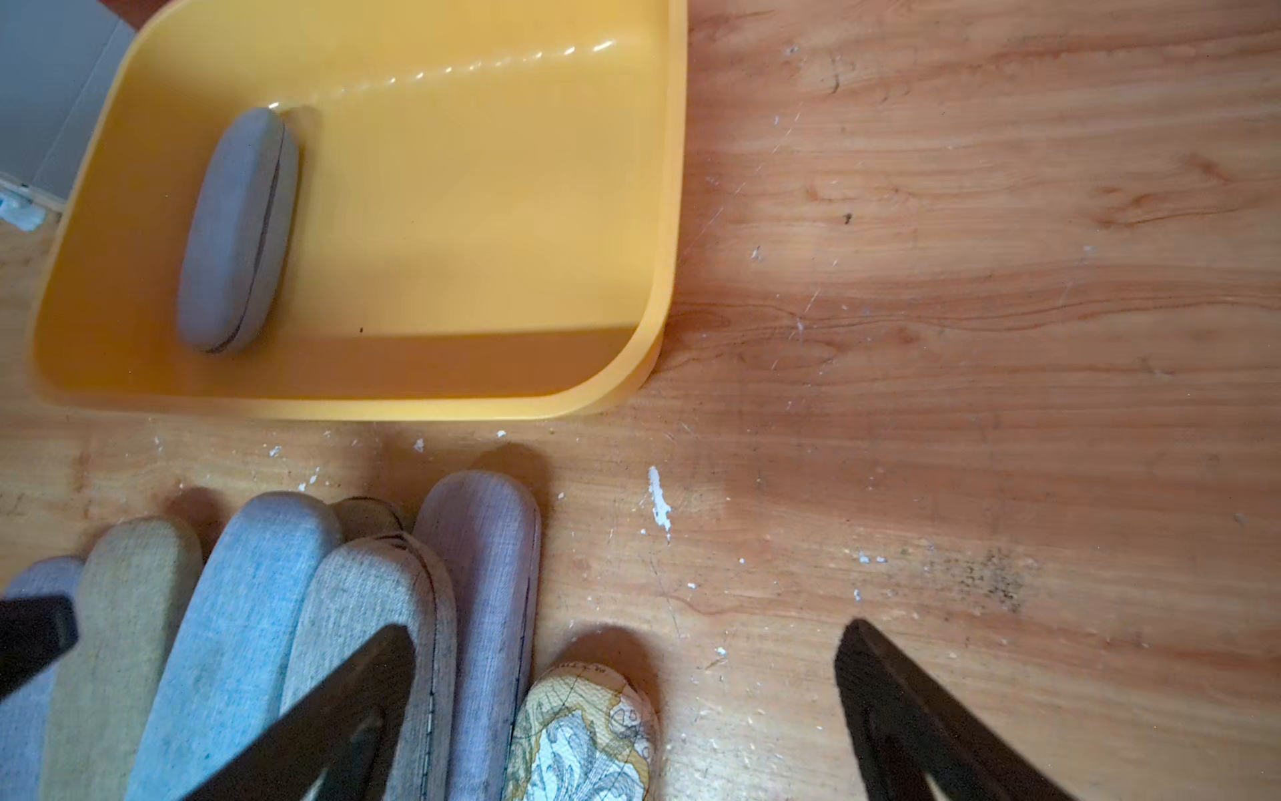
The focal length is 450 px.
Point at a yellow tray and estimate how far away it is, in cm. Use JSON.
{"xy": [669, 207], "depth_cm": 16.4}
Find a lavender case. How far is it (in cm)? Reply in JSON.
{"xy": [486, 589], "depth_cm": 19.5}
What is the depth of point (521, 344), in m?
0.25
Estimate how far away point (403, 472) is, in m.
0.26
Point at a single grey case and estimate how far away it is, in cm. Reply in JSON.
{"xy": [239, 229], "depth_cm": 27.8}
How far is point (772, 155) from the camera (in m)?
0.24
